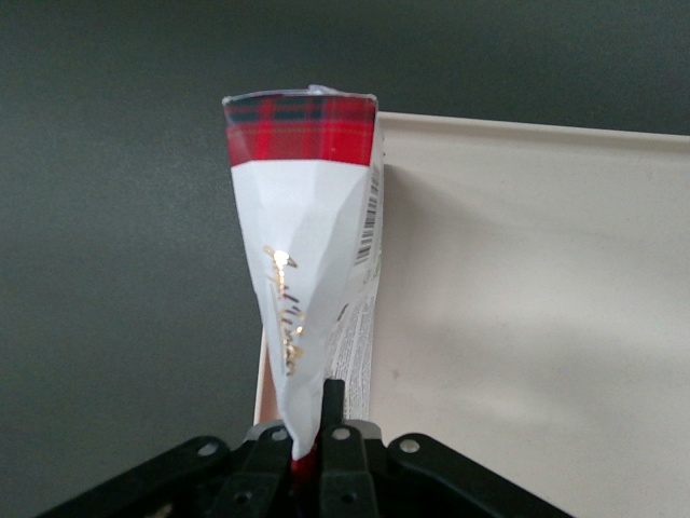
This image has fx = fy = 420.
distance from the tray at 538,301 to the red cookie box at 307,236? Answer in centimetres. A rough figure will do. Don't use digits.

fifteen centimetres

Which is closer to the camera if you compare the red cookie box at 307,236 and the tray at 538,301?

the red cookie box

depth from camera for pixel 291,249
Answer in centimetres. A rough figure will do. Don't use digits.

ten centimetres

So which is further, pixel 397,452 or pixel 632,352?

pixel 632,352

